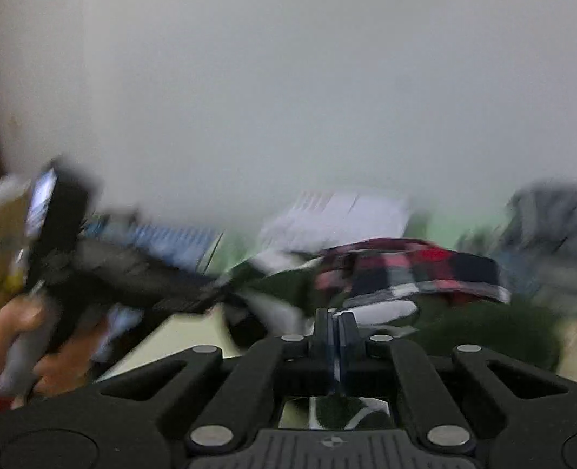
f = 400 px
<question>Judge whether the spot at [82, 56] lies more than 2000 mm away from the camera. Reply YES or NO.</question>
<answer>NO</answer>
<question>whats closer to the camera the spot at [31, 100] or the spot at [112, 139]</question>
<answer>The spot at [112, 139] is nearer the lens.</answer>
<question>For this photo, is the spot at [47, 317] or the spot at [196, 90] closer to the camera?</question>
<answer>The spot at [47, 317], it seems.</answer>
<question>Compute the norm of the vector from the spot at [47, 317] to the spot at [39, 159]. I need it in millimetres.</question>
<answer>Close to 1639 mm.</answer>
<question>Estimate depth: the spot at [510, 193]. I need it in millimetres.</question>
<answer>I'd say 685 mm.</answer>
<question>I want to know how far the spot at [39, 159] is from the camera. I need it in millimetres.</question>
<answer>Looks like 1538 mm.</answer>
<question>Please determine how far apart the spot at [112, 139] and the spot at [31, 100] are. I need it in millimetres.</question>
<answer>Approximately 629 mm.</answer>
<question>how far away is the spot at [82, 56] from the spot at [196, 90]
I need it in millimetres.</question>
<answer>That's roughly 527 mm.</answer>
